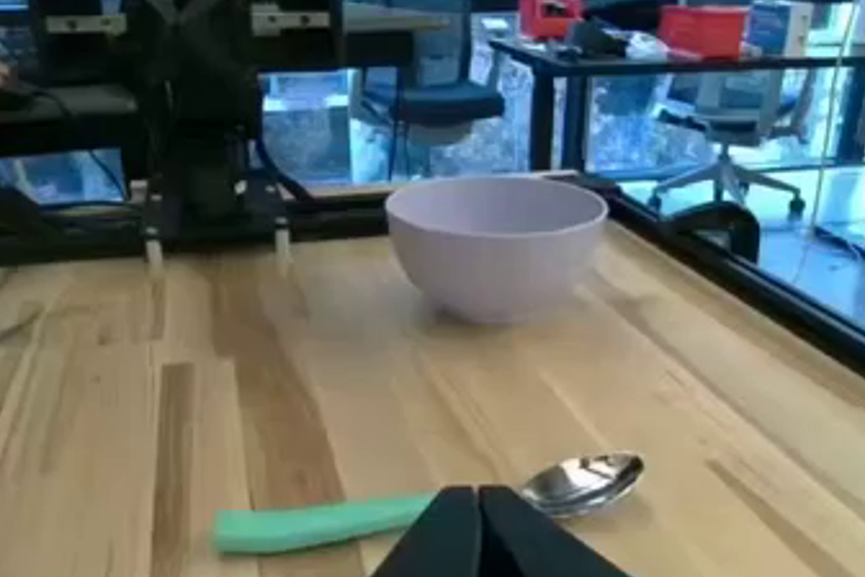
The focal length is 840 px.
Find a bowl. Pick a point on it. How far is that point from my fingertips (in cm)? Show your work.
Where the fingertips would meet: pixel (484, 521), depth: about 10.9 cm
Bowl: pixel (511, 245), depth: about 51.6 cm
Forward = object depth - fingertip depth = 51.6 - 10.9 = 40.7 cm
Right of the fingertips: about 5.6 cm
Down from the fingertips: about -10.0 cm
Distance = sqrt(forward^2 + right^2 + down^2) = sqrt(40.7^2 + 5.6^2 + (-10.0)^2) = 42.3 cm
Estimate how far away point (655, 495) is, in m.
0.394
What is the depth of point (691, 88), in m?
3.346
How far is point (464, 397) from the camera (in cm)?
48.1
